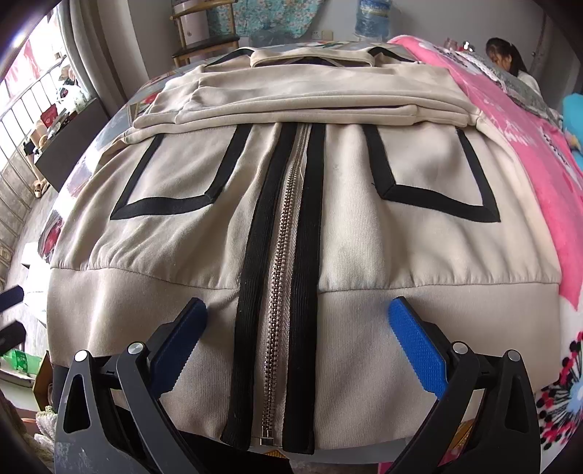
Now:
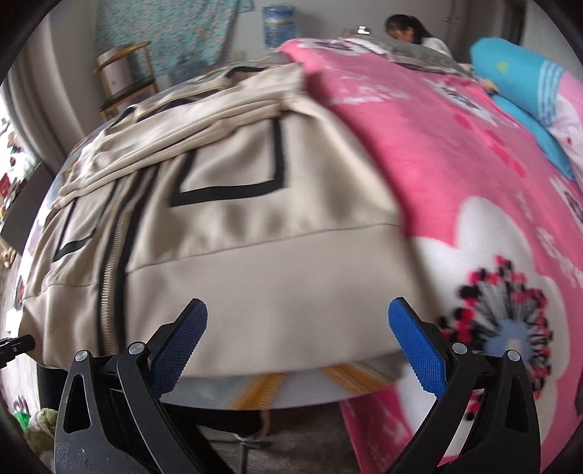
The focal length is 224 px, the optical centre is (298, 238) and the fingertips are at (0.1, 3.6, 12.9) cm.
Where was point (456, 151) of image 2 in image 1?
[576, 220]
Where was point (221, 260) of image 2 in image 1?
[471, 297]
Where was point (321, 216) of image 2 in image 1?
[535, 265]
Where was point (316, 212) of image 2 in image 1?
[532, 259]
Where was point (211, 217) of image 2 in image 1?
[444, 234]
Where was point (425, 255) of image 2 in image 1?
[561, 313]
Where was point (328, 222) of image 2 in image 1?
[539, 273]
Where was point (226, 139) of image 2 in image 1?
[410, 129]
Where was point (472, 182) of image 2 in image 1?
out of view
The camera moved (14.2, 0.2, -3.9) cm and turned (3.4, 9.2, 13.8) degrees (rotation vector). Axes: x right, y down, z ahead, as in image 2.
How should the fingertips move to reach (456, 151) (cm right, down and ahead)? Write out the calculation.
In image 1: (576, 220)
Lens distortion: too large to triangulate
Estimated depth ≈ 20.0 cm
Right of the camera ≈ 18.6 cm
Down from the camera ≈ -10.2 cm
Offset = (right, down, depth) - fingertips = (18.6, -10.2, 20.0) - (0.1, 3.6, 12.9) = (18.5, -13.8, 7.1) cm
Between the fingers? no
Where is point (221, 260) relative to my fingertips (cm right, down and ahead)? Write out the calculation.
In image 1: (471, 297)
Lens distortion: too large to triangulate
Estimated depth ≈ 14.9 cm
Right of the camera ≈ -5.3 cm
Down from the camera ≈ 1.5 cm
Offset = (right, down, depth) - fingertips = (-5.3, 1.5, 14.9) - (0.1, 3.6, 12.9) = (-5.4, -2.1, 2.0) cm
Between the fingers? no
